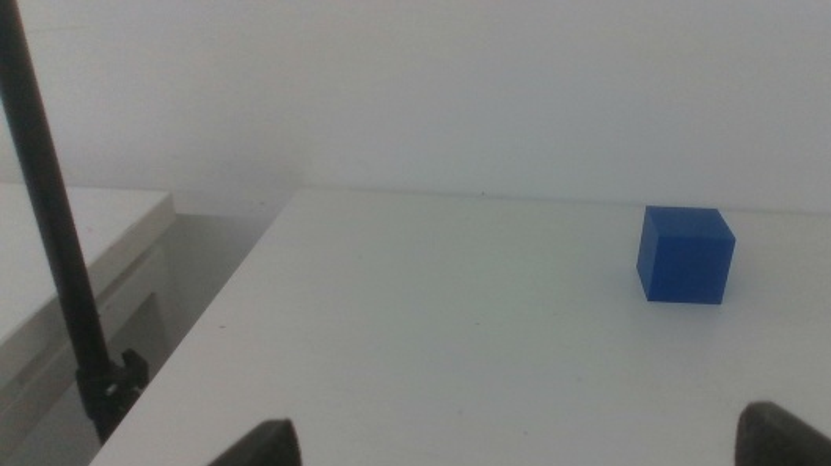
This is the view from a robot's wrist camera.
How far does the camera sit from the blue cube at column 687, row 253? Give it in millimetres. 467 millimetres, roughly.
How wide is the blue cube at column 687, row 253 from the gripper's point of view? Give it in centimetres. 6.3 centimetres or so.
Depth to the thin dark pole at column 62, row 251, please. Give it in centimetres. It's roughly 43.6 centimetres from the lens.
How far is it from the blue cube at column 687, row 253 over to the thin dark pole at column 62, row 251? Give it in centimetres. Around 39.1 centimetres.
